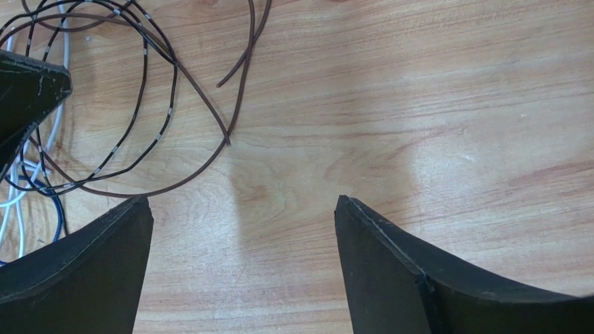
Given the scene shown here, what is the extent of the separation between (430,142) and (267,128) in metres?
0.068

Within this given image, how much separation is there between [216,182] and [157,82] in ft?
0.180

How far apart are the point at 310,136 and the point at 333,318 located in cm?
8.0

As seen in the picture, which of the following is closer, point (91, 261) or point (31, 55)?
point (91, 261)

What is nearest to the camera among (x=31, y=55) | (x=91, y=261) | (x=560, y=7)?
(x=91, y=261)

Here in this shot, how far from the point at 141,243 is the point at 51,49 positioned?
0.133 meters

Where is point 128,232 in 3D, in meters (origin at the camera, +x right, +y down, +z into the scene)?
(-0.047, 0.018, 0.118)

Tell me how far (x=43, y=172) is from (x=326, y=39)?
0.150 meters

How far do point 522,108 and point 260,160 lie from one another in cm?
10.6

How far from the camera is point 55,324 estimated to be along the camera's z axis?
0.238 feet

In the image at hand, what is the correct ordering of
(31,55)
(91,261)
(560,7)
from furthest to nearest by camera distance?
(31,55) → (560,7) → (91,261)

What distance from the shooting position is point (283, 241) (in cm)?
19.5

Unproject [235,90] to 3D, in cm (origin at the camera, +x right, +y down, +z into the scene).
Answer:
(-2.8, -3.4, 19.3)

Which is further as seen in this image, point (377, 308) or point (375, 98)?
point (375, 98)

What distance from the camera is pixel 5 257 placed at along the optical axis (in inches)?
8.46

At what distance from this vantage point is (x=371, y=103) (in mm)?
187

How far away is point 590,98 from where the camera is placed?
0.578 ft

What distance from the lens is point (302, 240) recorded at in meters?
0.194

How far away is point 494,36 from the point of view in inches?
7.05

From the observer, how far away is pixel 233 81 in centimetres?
19.3

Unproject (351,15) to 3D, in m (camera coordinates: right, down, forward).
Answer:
(0.022, -0.063, 0.185)

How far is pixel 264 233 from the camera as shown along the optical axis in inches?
7.71
